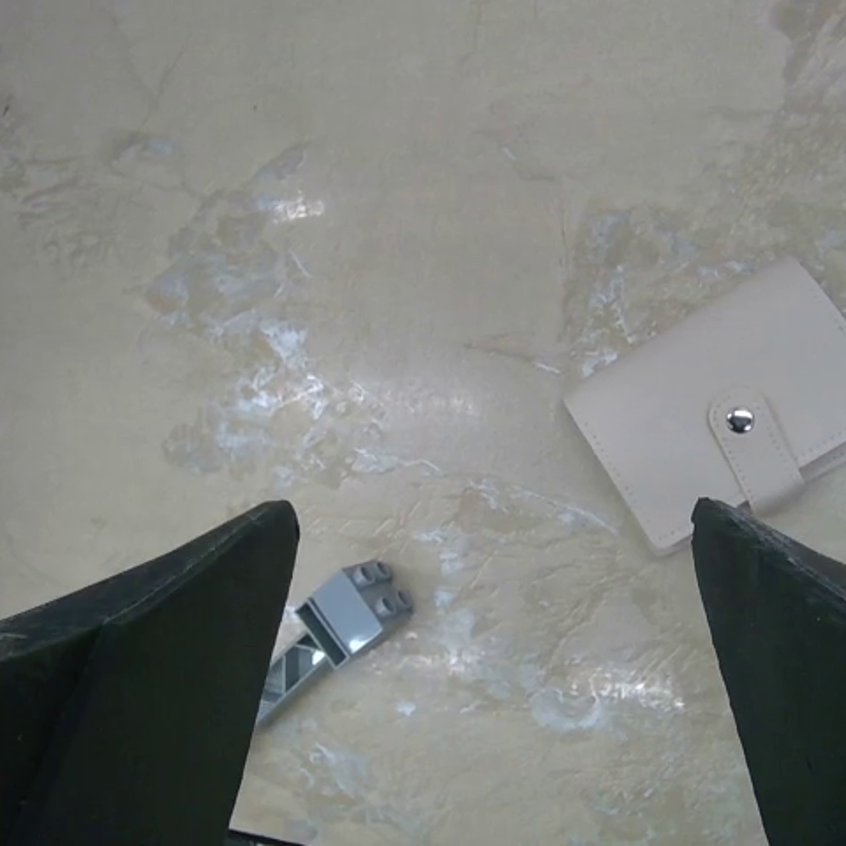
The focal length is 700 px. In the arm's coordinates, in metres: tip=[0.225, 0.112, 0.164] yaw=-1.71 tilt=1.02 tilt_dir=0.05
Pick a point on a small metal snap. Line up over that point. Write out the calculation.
Small metal snap: at (739, 422)
Where the gripper would land: (600, 514)
Gap right in the image ≈ 0.056 m
Gap up in the image ≈ 0.034 m
Image right, in the arm's axes = (cos(yaw), sin(yaw)) = (cos(-1.71), sin(-1.71)) = (-0.139, -0.990)
Image up, in the arm's axes = (-sin(yaw), cos(yaw)) = (0.990, -0.139)
Move = gap right × image right + gap up × image up = 0.056 × (-0.139, -0.990) + 0.034 × (0.990, -0.139) = (0.026, -0.060) m
Target = tip + move = (0.225, 0.112) + (0.026, -0.060) = (0.251, 0.052) m
Length of the move = √(0.026² + (-0.060)²) = 0.065 m
Lined up before moving (within 0.02 m)? 0.065 ≥ 0.02, so no
